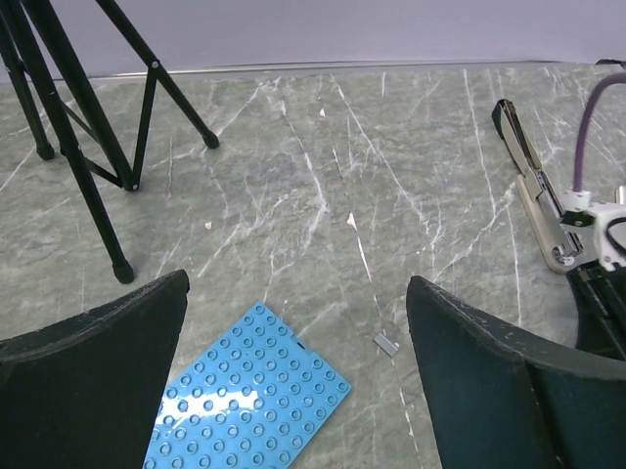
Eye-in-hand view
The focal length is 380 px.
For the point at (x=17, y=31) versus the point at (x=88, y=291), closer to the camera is the point at (x=17, y=31).
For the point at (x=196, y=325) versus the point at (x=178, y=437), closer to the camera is the point at (x=178, y=437).
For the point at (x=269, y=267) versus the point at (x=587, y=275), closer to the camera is the point at (x=587, y=275).
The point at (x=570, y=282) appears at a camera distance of 36.9 cm.
